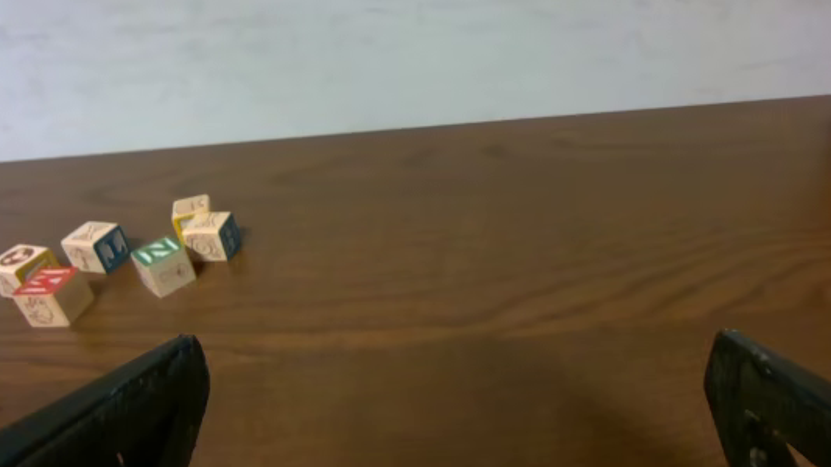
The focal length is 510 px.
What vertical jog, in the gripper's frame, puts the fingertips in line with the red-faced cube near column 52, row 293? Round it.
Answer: The up/down move of the end effector in its own frame that lines it up with the red-faced cube near column 52, row 293 is 13 centimetres down.
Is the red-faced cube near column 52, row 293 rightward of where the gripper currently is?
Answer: No
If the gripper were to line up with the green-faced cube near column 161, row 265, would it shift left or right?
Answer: Left!
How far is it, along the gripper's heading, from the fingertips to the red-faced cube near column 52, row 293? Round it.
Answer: Around 21 centimetres to go.
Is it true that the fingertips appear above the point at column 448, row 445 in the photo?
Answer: Yes.
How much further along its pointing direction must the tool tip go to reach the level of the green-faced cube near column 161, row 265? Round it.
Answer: Roughly 24 centimetres.
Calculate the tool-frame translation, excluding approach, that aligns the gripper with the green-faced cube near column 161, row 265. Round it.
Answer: The gripper should go 21 centimetres to the left and 13 centimetres down.
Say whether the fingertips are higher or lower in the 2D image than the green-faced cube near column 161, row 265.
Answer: The fingertips are lower in the 2D image.
